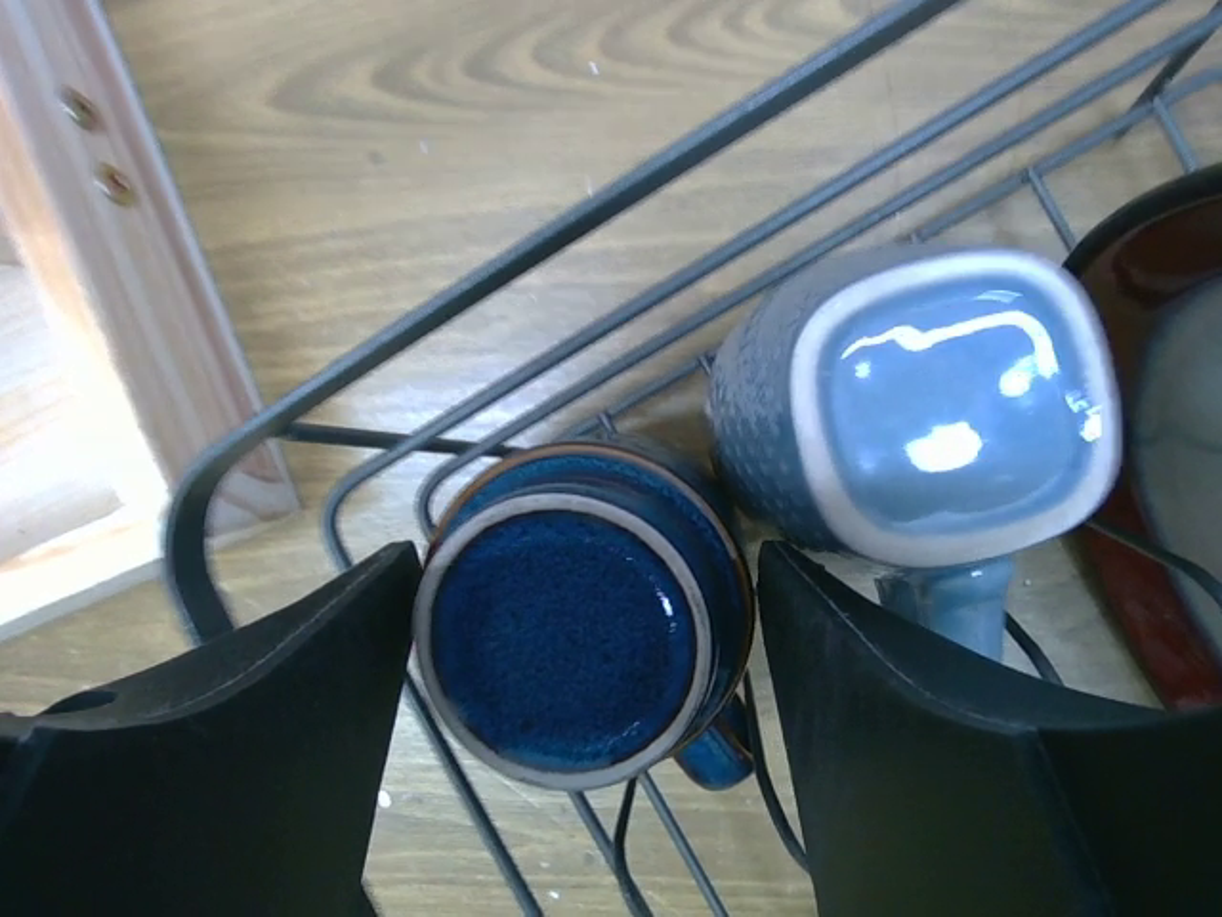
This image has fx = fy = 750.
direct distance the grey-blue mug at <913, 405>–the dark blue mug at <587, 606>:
6cm
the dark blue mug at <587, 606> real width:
6cm
